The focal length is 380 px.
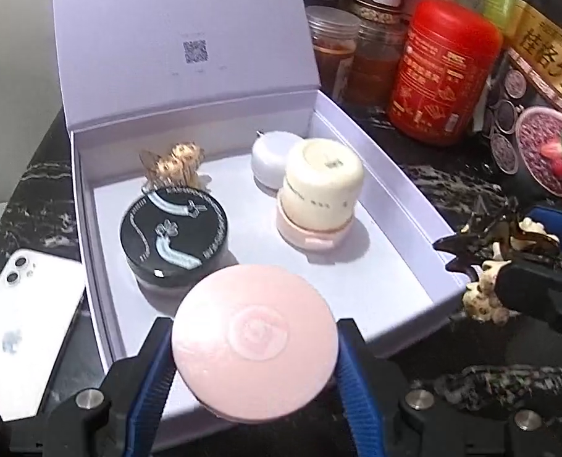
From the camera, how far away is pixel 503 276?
4.41 inches

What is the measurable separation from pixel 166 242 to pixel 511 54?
0.42 meters

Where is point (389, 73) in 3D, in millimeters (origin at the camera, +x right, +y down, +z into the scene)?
(123, -171, 387)

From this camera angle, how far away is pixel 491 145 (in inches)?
15.25

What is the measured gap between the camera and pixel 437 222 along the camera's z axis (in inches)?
9.68

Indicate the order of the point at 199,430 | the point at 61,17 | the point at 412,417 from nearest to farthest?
1. the point at 412,417
2. the point at 199,430
3. the point at 61,17

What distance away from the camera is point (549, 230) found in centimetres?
13.2

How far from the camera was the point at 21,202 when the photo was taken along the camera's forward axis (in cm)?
27.2

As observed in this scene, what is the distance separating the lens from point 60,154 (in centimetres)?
31.6

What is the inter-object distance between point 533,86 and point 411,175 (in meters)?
0.17

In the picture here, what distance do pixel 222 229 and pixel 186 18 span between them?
0.18 m

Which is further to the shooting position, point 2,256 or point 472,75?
point 472,75

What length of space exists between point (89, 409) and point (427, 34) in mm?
398

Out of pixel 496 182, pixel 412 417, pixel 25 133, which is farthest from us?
pixel 25 133

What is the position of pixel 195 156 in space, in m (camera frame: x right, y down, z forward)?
(-0.063, -0.053, 0.272)

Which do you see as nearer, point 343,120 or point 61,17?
point 61,17

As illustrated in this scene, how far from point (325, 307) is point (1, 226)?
282 millimetres

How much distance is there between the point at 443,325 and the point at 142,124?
0.28m

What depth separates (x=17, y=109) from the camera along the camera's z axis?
50.4cm

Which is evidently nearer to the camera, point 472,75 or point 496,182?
point 472,75

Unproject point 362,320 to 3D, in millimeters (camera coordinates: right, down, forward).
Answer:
(55, 62, 248)

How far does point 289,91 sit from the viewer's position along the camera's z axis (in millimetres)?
322

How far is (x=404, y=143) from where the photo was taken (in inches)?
15.86
